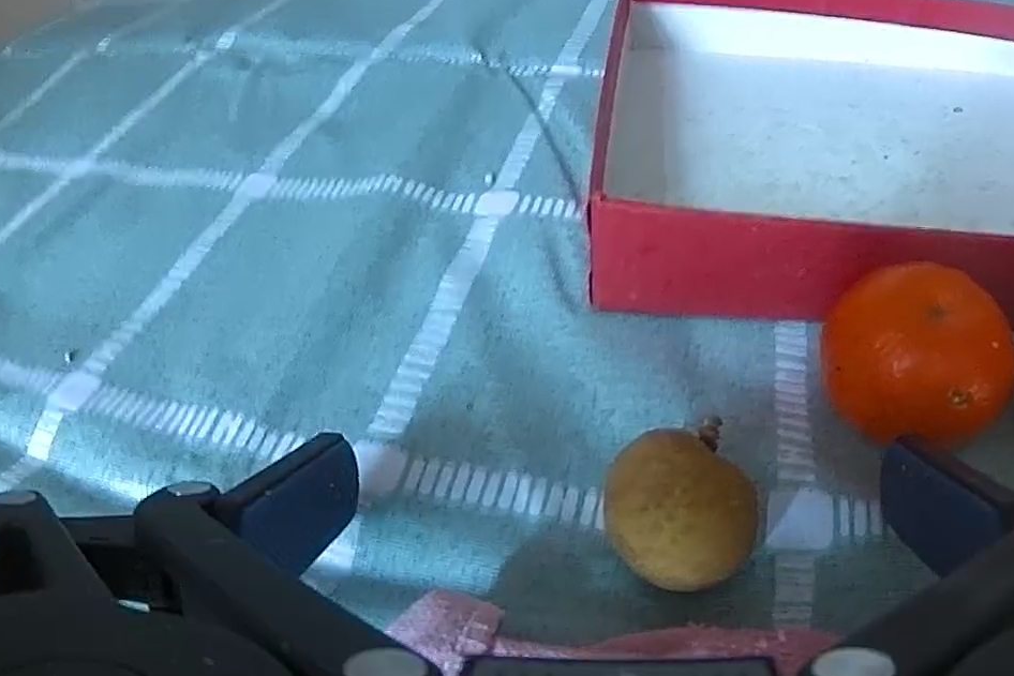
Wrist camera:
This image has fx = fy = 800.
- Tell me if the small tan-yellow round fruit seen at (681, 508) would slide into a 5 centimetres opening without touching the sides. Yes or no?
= yes
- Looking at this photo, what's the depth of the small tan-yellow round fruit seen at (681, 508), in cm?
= 13.0
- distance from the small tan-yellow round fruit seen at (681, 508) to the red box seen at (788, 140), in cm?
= 17.6
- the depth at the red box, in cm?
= 27.8
